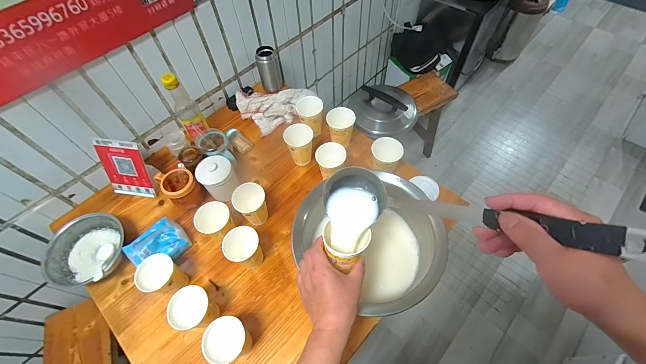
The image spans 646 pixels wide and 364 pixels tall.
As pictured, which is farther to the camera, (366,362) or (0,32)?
(366,362)

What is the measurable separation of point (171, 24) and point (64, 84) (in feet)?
0.90

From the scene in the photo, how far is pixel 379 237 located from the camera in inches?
26.68

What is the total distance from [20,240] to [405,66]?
5.381ft

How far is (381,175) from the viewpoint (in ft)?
2.09

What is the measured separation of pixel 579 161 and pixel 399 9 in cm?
126.1

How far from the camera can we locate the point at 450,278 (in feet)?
4.31

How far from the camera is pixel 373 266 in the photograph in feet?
2.12

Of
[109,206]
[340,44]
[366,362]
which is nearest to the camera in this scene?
[109,206]

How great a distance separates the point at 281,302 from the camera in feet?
2.20

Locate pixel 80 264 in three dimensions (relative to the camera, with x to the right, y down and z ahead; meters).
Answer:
(-0.601, 0.205, 0.739)

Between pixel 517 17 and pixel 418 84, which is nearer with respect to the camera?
pixel 418 84

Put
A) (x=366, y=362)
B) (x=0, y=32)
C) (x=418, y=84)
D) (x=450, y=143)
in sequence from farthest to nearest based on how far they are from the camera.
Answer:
1. (x=450, y=143)
2. (x=418, y=84)
3. (x=366, y=362)
4. (x=0, y=32)

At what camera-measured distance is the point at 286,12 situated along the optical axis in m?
0.98

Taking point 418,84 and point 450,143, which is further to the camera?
point 450,143

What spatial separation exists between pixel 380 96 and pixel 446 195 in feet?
2.13

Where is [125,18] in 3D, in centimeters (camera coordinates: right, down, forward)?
(-43.9, -36.3, 66.4)

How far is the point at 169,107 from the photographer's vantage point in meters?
0.87

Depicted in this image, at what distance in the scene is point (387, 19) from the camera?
1.41 metres

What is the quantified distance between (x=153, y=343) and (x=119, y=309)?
0.389ft

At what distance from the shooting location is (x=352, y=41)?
133.8cm

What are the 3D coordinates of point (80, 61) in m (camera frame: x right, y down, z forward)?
(-0.534, -0.264, 0.656)

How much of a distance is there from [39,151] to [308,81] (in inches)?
35.48
